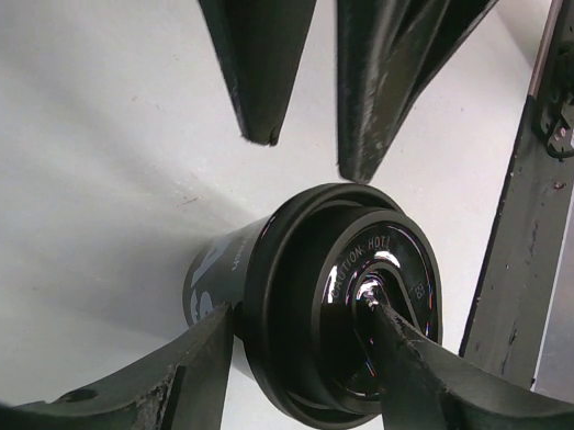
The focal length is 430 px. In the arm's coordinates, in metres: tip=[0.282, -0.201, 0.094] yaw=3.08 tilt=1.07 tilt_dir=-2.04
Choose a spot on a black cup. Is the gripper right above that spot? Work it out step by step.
Black cup: pixel (294, 273)
Where the gripper would land: (301, 317)
Error right in the picture ≈ -0.011 m
Error up in the picture ≈ 0.014 m
Picture right, in the arm's axes = (cos(yaw), sin(yaw)) = (cos(3.08), sin(3.08)) = (-0.998, 0.062)
Picture up, in the arm's axes = (-sin(yaw), cos(yaw)) = (-0.062, -0.998)
Move = error right * picture right + error up * picture up = -0.011 * (-0.998, 0.062) + 0.014 * (-0.062, -0.998) = (0.010, -0.015) m
Target = tip + move = (0.282, -0.201) + (0.010, -0.015) = (0.292, -0.216) m
Length of the move = sqrt(0.010^2 + (-0.015)^2) = 0.018 m
Lined up (within 0.02 m)? 0.018 < 0.02, so yes
